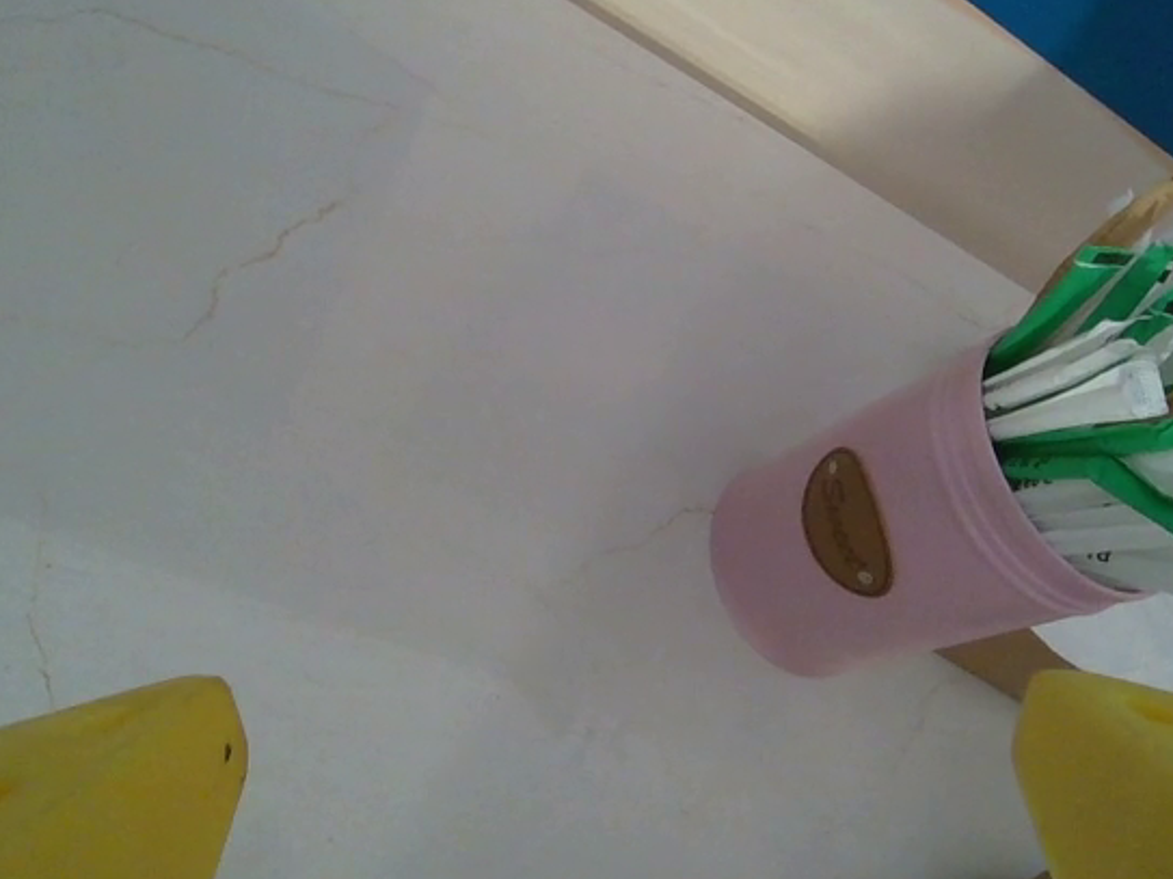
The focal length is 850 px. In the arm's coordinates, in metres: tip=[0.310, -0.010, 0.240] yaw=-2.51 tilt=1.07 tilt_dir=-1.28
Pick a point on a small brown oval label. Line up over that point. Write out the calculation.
Small brown oval label: pixel (841, 519)
Going straight down, the gripper lands at: (265, 829)
Offset right in the picture ≈ 0.175 m
Offset up in the picture ≈ 0.106 m
Picture right, in the arm's axes = (cos(yaw), sin(yaw)) = (cos(-2.51), sin(-2.51)) = (-0.807, -0.590)
Picture up, in the arm's axes = (-sin(yaw), cos(yaw)) = (0.590, -0.807)
Move = offset right * picture right + offset up * picture up = 0.175 * (-0.807, -0.590) + 0.106 * (0.590, -0.807) = (-0.079, -0.189) m
Target = tip + move = (0.310, -0.010) + (-0.079, -0.189) = (0.231, -0.199) m
Length of the move = sqrt((-0.079)^2 + (-0.189)^2) = 0.205 m
Already lined up (within 0.02 m)? 0.205 >= 0.02, so no
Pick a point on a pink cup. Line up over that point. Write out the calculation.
Pink cup: pixel (837, 575)
Going straight down, the gripper lands at: (265, 829)
Offset right in the picture ≈ 0.182 m
Offset up in the picture ≈ 0.088 m
Picture right, in the arm's axes = (cos(yaw), sin(yaw)) = (cos(-2.51), sin(-2.51)) = (-0.807, -0.590)
Picture up, in the arm's axes = (-sin(yaw), cos(yaw)) = (0.590, -0.807)
Move = offset right * picture right + offset up * picture up = 0.182 * (-0.807, -0.590) + 0.088 * (0.590, -0.807) = (-0.095, -0.178) m
Target = tip + move = (0.310, -0.010) + (-0.095, -0.178) = (0.215, -0.188) m
Length of the move = sqrt((-0.095)^2 + (-0.178)^2) = 0.202 m
Already lined up (within 0.02 m)? 0.202 >= 0.02, so no
